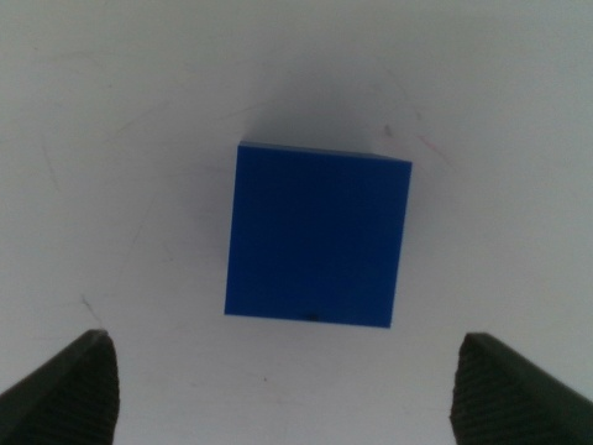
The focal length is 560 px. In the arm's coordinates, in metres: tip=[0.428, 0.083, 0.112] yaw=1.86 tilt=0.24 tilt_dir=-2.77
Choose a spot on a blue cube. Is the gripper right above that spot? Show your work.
Blue cube: pixel (318, 235)
Going straight down, the gripper lands at: (283, 305)
Gap right in the picture ~ 0.009 m
Gap up in the picture ~ 0.021 m
Picture right, in the arm's axes = (cos(yaw), sin(yaw)) = (cos(1.86), sin(1.86)) = (-0.285, 0.958)
Picture up, in the arm's axes = (-sin(yaw), cos(yaw)) = (-0.958, -0.285)
Move = gap right * picture right + gap up * picture up = 0.009 * (-0.285, 0.958) + 0.021 * (-0.958, -0.285) = (-0.023, 0.003) m
Goal = tip + move = (0.428, 0.083) + (-0.023, 0.003) = (0.405, 0.086) m
Distance to move = sqrt((-0.023)**2 + 0.003**2) = 0.023 m
Lined up (within 0.02 m)? 0.023 >= 0.02, so no
